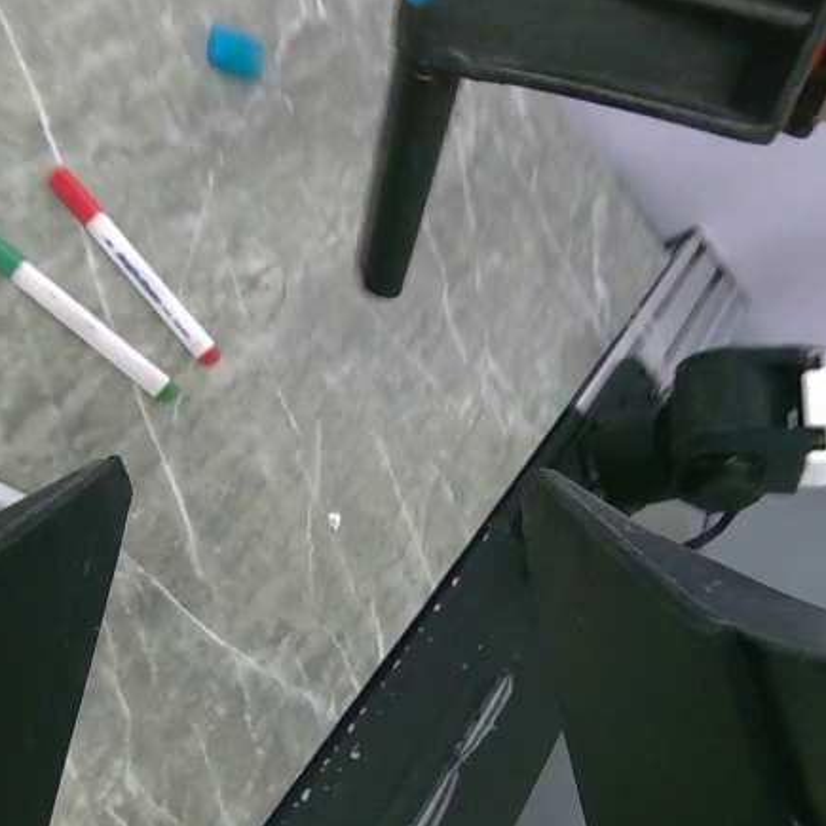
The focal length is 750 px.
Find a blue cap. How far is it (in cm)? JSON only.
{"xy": [236, 52], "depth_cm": 44.5}
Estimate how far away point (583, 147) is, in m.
0.636
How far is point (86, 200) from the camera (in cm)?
36.9
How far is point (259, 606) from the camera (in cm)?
37.0
